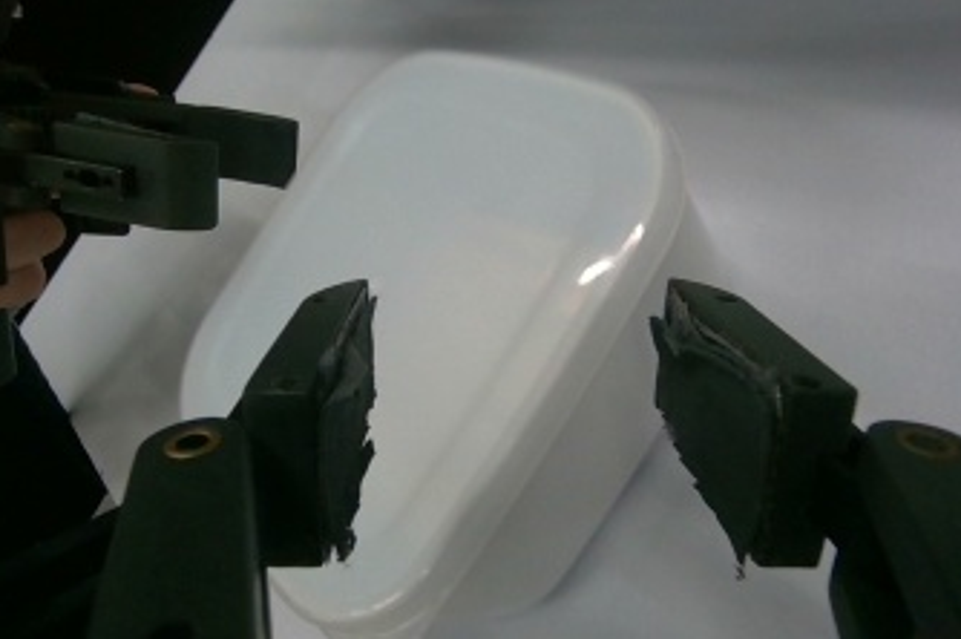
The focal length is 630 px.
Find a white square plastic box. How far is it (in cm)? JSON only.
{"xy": [484, 197], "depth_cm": 13.9}
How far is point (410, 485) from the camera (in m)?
0.12
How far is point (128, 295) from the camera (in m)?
0.36
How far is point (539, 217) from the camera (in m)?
0.13
